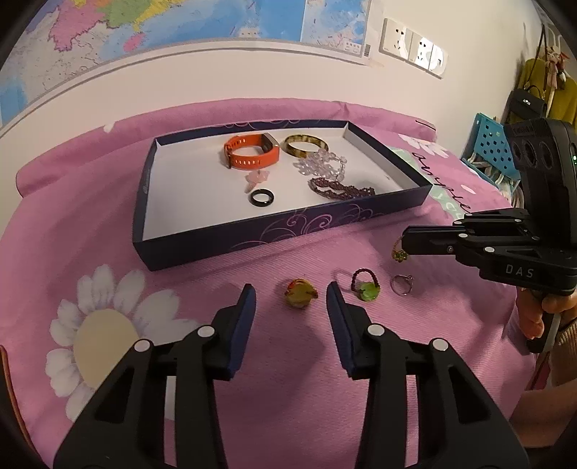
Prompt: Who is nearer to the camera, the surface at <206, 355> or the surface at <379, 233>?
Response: surface at <206, 355>

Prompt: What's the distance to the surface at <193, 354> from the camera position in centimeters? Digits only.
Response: 6.2

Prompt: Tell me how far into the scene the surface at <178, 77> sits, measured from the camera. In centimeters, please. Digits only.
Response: 25.5

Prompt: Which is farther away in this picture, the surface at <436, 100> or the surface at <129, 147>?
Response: surface at <436, 100>

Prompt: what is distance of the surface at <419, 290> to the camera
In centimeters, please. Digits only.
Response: 15.7

